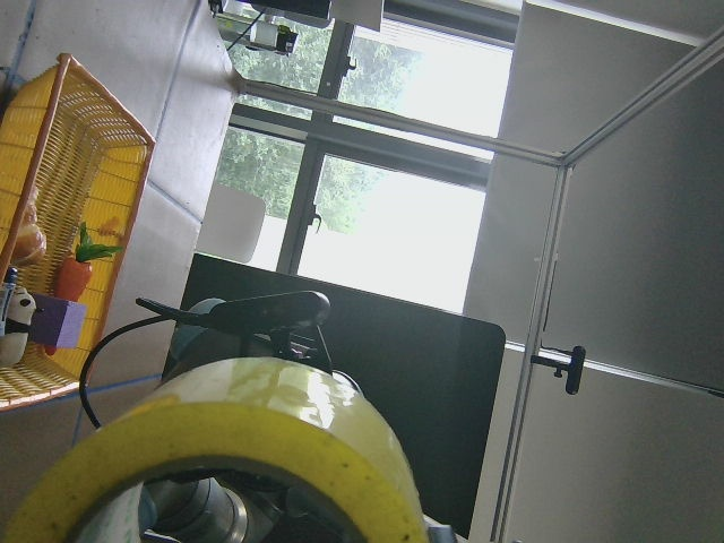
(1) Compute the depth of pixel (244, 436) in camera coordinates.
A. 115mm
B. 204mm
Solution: A
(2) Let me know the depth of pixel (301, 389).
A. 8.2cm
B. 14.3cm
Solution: B
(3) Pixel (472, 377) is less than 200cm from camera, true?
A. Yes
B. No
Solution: A
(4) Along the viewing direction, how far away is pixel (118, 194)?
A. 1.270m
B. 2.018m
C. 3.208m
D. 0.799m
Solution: D
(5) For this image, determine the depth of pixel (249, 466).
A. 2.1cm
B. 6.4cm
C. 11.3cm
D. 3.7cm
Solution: C
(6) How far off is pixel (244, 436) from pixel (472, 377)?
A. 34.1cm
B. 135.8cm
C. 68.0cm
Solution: B
